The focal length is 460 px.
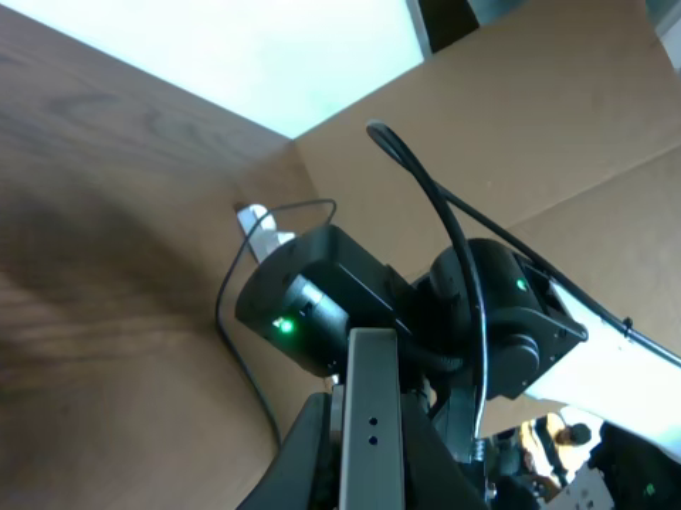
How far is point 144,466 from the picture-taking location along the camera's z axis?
36.8cm

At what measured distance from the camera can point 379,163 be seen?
1.049 meters

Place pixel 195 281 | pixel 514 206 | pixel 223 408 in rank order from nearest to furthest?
pixel 223 408 < pixel 195 281 < pixel 514 206

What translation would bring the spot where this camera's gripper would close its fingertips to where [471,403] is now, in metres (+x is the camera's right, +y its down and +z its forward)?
(0.059, 0.040, 0.130)

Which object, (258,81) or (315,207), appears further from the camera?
(315,207)

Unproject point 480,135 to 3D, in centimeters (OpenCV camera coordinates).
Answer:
(29.9, -25.6, 96.3)

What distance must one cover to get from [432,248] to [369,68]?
1.326 feet

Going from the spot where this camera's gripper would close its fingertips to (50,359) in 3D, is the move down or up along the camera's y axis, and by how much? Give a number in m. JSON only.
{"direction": "down", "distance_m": 0.040}

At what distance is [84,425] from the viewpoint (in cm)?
34.0

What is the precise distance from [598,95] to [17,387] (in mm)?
1003

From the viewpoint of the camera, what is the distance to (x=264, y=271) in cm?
26.9

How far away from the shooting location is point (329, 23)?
0.757 m

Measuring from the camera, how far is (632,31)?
858 mm

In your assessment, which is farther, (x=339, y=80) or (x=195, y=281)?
(x=339, y=80)

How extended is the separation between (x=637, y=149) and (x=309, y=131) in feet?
2.322

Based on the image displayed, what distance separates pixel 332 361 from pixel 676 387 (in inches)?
8.64

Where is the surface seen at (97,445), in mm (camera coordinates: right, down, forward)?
(-173, 137, 342)

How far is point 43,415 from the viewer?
0.318m

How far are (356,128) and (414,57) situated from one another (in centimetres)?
20.1

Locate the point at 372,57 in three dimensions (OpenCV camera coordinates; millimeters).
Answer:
(66, -399, 925)

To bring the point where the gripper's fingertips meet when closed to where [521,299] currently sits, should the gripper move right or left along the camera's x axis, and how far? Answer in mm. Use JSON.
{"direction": "right", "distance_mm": 87}

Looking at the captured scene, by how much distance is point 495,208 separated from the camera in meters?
0.950

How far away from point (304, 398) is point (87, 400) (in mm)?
331

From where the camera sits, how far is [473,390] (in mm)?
226

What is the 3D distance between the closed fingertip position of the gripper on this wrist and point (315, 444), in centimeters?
2.6

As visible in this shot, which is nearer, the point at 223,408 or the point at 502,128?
the point at 223,408

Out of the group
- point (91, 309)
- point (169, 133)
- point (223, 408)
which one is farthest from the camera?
point (169, 133)
